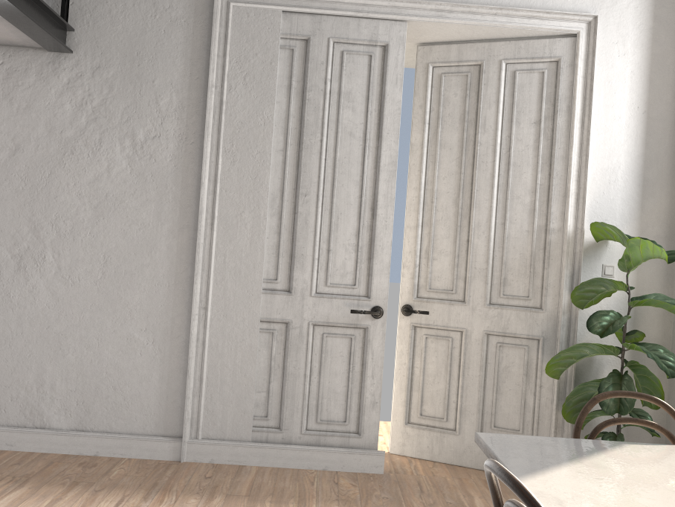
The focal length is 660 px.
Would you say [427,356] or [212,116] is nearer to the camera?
[212,116]

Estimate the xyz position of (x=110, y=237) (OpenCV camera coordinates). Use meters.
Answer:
(-1.40, -0.10, 4.07)

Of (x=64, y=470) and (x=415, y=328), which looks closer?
(x=64, y=470)

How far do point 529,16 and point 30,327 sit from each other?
364 cm

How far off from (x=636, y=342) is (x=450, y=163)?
5.32 feet

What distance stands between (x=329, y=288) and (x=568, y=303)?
1.49m

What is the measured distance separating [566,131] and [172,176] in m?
2.48

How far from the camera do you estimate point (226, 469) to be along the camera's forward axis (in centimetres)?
395

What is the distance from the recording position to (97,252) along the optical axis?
13.4 ft

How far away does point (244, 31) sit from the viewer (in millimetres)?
4096

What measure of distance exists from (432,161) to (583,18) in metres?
1.28

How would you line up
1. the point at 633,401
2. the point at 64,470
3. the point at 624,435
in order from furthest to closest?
1. the point at 624,435
2. the point at 64,470
3. the point at 633,401

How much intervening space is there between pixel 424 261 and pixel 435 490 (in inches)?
57.9

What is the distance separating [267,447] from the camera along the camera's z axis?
4.05 m

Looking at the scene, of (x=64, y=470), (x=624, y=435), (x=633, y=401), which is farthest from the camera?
(x=624, y=435)

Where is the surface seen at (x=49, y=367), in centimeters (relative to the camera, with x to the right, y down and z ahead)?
(-177, 70, 406)

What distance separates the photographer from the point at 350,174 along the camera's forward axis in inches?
163

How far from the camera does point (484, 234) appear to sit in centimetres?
431

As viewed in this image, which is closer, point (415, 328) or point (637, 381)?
point (637, 381)

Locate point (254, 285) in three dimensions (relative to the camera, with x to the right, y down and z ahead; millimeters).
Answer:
(-513, 198, 4084)

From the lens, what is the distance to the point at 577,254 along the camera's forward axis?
13.4ft

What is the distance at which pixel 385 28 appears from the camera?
4131 millimetres

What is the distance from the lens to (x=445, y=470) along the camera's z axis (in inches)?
166
